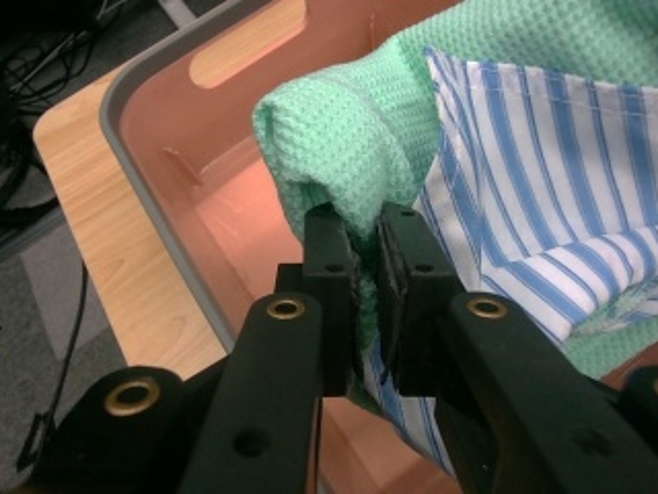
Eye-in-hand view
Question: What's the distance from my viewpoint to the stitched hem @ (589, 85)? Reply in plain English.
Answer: Roughly 11.2 cm.

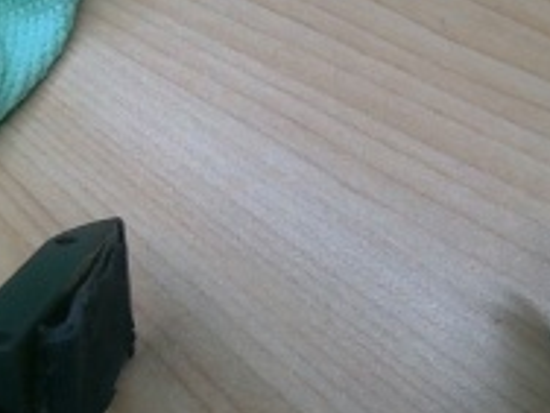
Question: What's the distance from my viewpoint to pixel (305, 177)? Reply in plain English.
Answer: Roughly 12.1 cm.

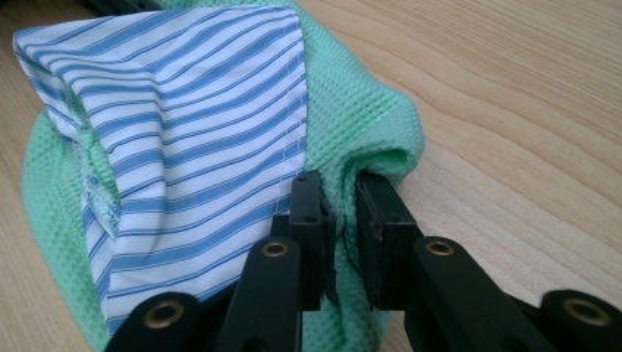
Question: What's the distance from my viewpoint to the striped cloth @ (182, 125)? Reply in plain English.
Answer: Roughly 11.1 cm.

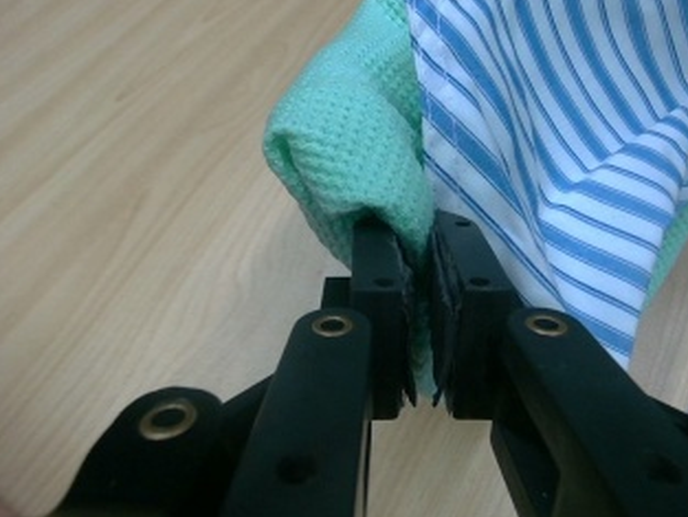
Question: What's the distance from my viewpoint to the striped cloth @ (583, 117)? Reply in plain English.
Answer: Roughly 13.5 cm.

